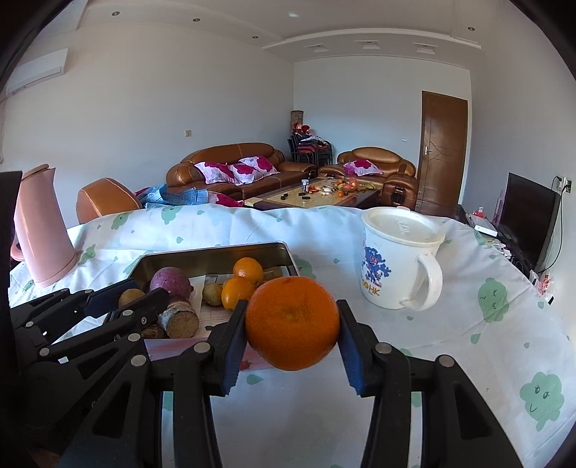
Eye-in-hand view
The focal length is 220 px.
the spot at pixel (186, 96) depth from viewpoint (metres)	2.18
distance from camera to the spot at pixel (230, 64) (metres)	2.48
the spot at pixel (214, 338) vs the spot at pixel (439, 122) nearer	spot at pixel (214, 338)
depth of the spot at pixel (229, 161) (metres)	2.76
